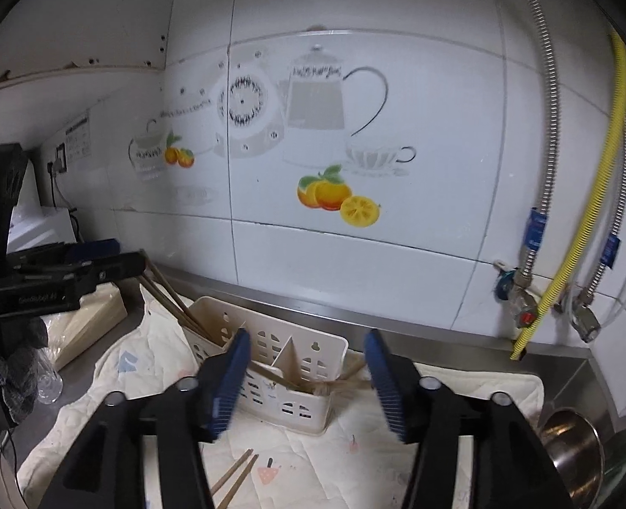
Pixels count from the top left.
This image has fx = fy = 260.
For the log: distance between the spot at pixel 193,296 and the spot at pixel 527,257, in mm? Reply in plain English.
The real-world distance between the spot at pixel 193,296 and the spot at pixel 527,257 is approximately 485 millimeters.

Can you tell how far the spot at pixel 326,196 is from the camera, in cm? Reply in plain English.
Looking through the camera, the spot at pixel 326,196 is about 30.2 centimeters away.

